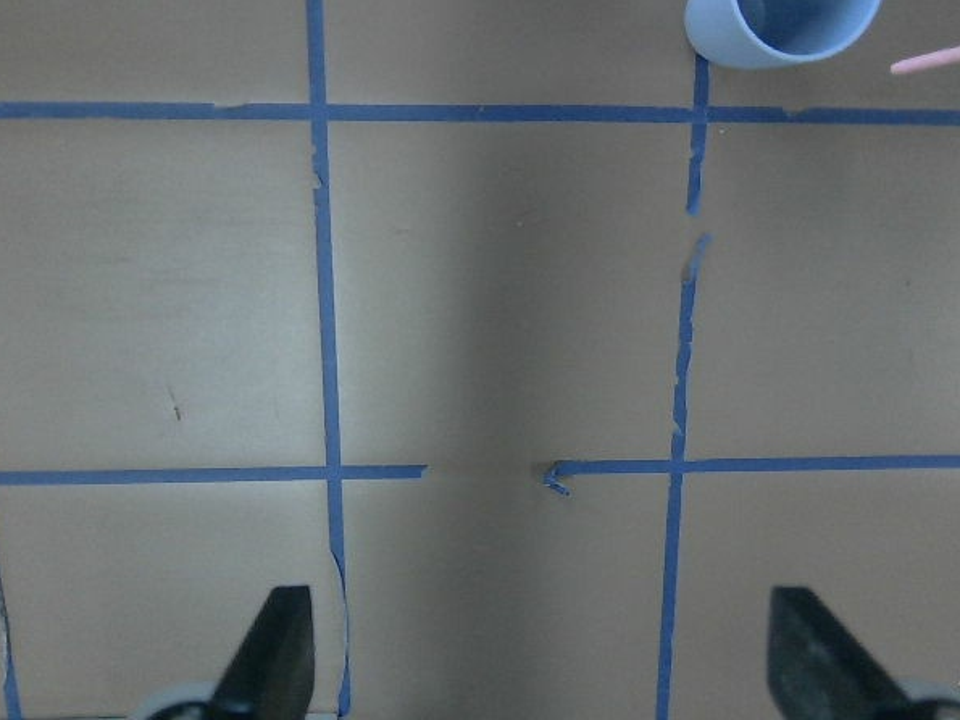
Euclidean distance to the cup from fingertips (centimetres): 43.4
